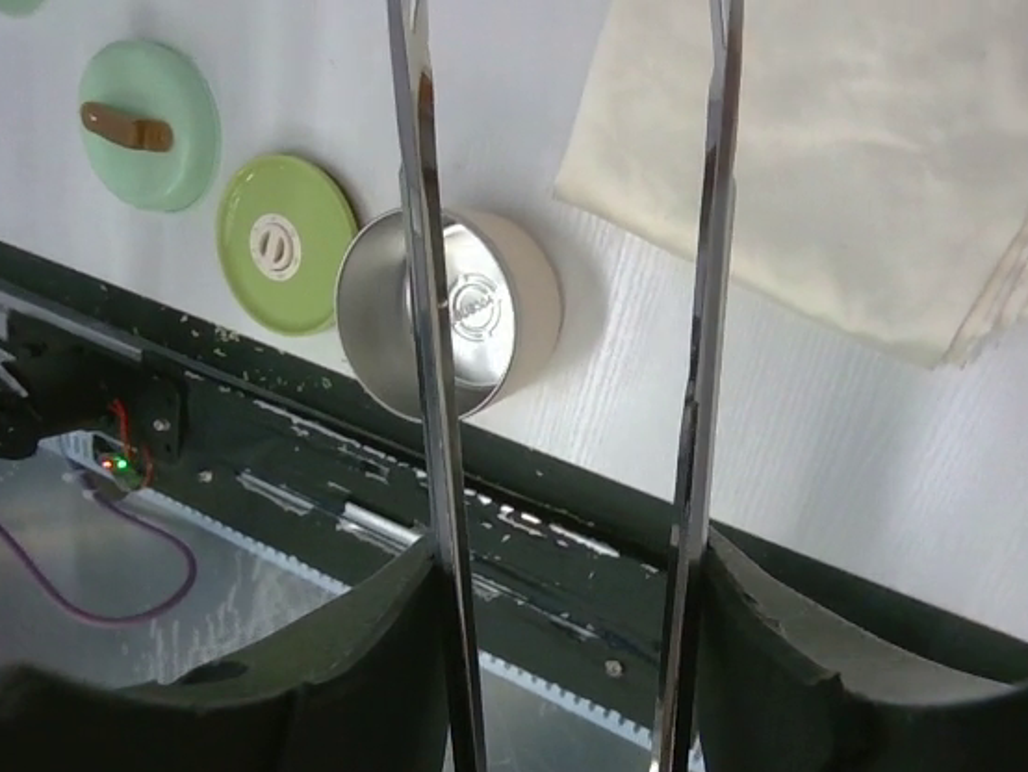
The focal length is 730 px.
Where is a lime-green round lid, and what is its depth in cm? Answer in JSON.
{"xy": [286, 218], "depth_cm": 46.6}
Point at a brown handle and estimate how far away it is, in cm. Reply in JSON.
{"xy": [141, 134], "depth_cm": 46.3}
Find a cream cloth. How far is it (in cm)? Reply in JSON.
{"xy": [934, 147], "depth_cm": 31.3}
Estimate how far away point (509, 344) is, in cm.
43.3
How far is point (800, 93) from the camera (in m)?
0.331
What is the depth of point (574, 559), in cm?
46.3
